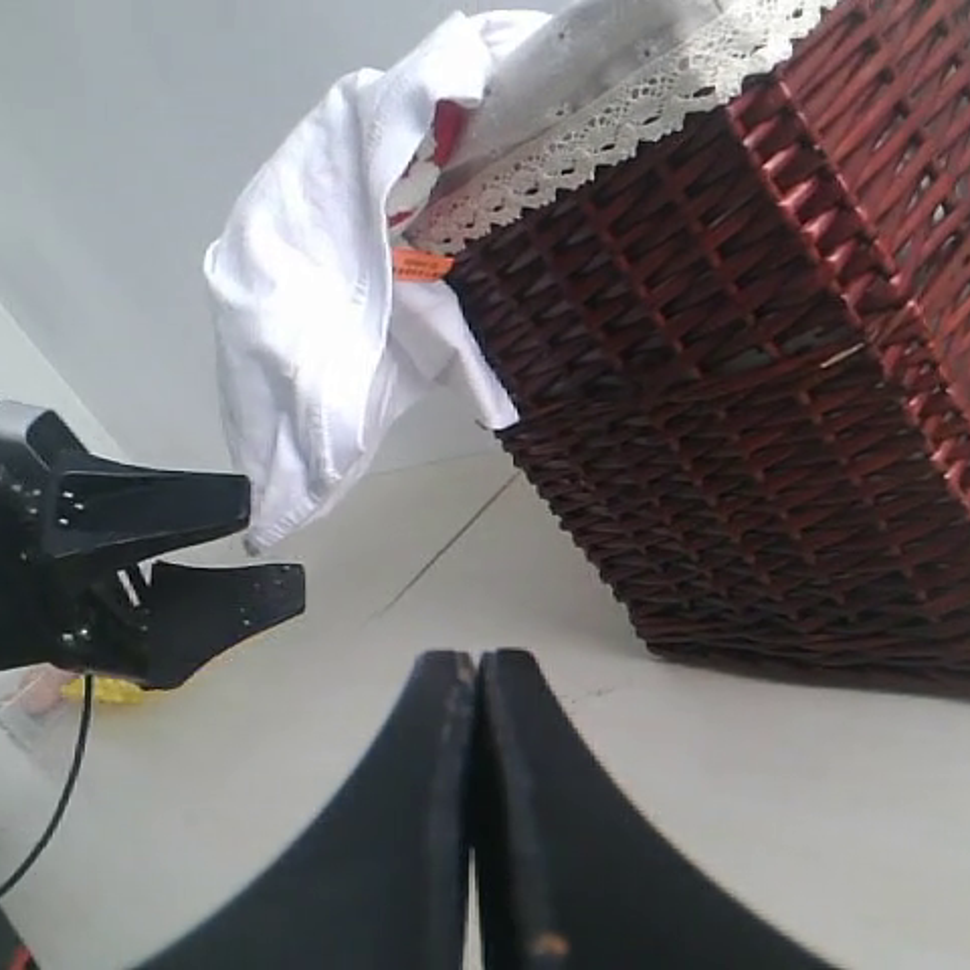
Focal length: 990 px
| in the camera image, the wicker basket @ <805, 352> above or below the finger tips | above |
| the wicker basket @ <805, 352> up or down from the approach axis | down |
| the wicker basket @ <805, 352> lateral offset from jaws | 0.145m to the right |
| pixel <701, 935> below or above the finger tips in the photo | below |
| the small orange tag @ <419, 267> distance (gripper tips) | 0.416m |
